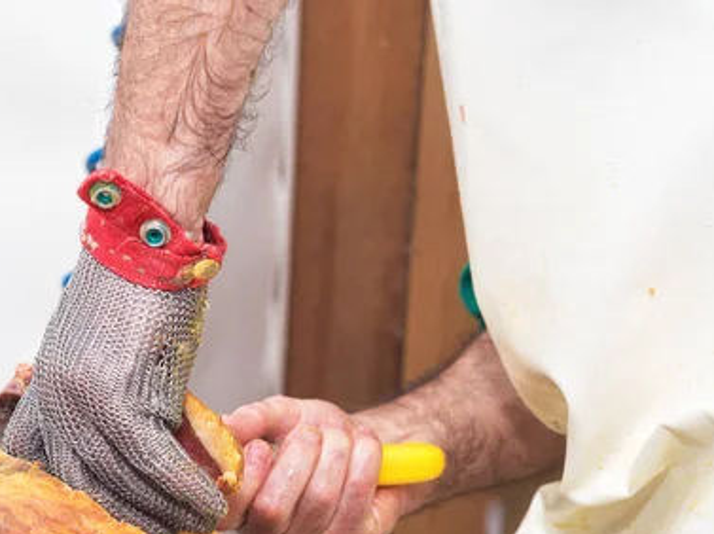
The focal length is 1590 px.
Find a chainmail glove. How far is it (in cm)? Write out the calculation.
Location: (124, 373)
Edges: (116, 177), (127, 521)
Size in the image = sqrt((127 - 116)**2 + (521 - 177)**2) = 344 px
True size ~ 18.7 cm
Distance = focal length * true size / size in the image = 1590 * 18.7 / 344 = 86.4 cm
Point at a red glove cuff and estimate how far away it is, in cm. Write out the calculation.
Location: (144, 237)
Edges: (78, 194), (213, 277)
Size in the image = sqrt((213 - 78)**2 + (277 - 194)**2) = 158 px
True size ~ 8.6 cm
Distance = focal length * true size / size in the image = 1590 * 8.6 / 158 = 86.5 cm
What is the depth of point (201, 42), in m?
0.918
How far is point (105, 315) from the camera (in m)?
0.865
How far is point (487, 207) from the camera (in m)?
0.952
